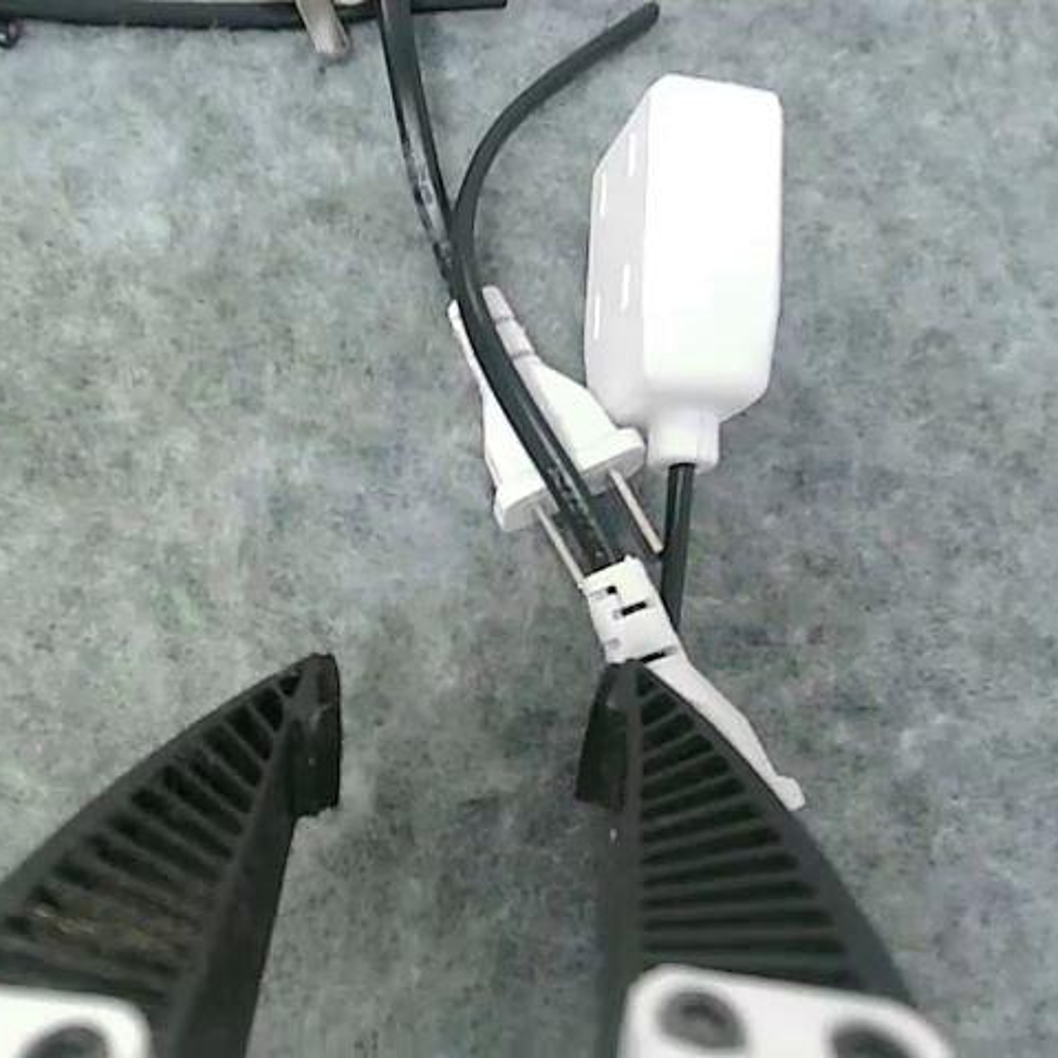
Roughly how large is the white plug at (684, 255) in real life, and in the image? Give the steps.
Real size ≈ 5.4 cm
Edge pixels: (675, 465), (693, 79)
Apparent size = √((693 - 675)² + (465 - 79)²) = 386 px
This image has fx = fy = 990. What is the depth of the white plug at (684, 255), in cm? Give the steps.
Depth = focal length · real size / apparent size = 990 · 5.4 / 386 = 13.8 cm
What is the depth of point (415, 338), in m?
0.16
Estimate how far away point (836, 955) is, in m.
0.08
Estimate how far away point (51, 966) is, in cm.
8.0
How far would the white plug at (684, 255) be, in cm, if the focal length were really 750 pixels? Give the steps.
Depth = focal length · real size / apparent size = 750 · 5.4 / 386 = 10.5 cm
